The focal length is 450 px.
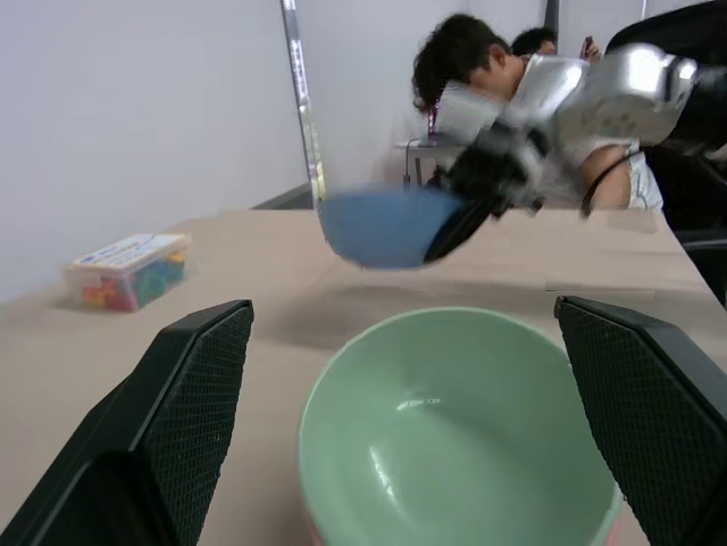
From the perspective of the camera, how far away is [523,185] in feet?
1.09

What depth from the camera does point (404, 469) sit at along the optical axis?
0.23 meters

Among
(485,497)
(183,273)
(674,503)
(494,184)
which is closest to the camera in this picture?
(674,503)

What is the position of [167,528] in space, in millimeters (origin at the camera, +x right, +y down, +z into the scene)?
(-27, 36, 62)

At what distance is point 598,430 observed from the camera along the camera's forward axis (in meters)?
0.08

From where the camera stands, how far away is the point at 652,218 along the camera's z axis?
0.60m

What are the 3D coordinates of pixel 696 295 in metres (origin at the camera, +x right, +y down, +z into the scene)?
(0.296, 0.019, 0.393)

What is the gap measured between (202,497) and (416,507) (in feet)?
0.56

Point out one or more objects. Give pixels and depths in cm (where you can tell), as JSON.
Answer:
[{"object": "person", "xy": [477, 68], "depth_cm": 92.2}, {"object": "blue bowl", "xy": [386, 225]}]

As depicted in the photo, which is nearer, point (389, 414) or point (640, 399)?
point (640, 399)

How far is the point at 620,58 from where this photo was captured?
1.063ft

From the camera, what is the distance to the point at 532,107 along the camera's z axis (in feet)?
1.12

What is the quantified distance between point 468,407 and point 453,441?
0.063 ft

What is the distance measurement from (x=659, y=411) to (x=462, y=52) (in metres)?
0.99

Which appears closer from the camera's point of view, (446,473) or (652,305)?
(446,473)

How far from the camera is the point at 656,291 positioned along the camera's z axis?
0.41 meters

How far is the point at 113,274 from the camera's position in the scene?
50.3 centimetres
